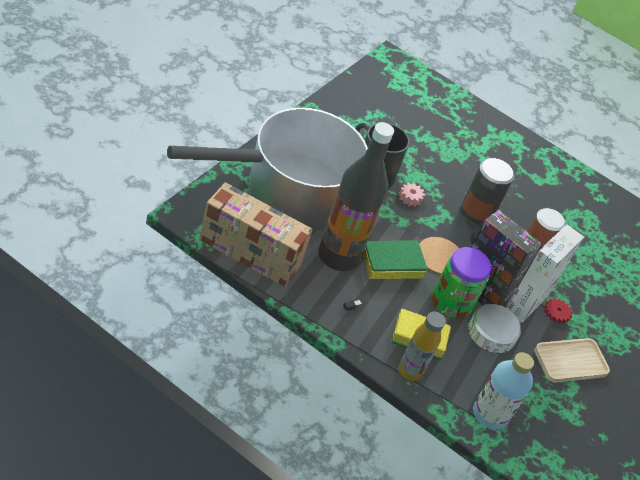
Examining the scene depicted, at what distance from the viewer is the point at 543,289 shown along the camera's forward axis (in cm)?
175.4

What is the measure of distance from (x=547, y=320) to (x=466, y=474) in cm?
64.3

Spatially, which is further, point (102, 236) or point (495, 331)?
point (102, 236)

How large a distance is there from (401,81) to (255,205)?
2.030ft

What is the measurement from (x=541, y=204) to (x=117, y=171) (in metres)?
1.190

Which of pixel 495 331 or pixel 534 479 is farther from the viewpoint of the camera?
pixel 495 331

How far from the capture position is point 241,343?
2.437 m

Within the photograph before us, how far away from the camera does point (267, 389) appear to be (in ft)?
7.767

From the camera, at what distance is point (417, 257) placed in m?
1.818

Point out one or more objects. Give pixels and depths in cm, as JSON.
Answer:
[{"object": "pot", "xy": [298, 156], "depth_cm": 195.9}, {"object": "jar", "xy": [461, 282], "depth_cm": 171.3}]

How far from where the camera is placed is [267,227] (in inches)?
66.66

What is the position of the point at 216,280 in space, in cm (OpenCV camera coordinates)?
(-25.5, 10.0, 254.7)

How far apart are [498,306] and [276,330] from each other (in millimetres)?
828

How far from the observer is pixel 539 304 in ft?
6.040

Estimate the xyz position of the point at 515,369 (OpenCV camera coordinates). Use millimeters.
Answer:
(295, 195, 1559)

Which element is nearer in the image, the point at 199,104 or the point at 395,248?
the point at 395,248

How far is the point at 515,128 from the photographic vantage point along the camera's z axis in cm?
217.6

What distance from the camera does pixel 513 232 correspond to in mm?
1715
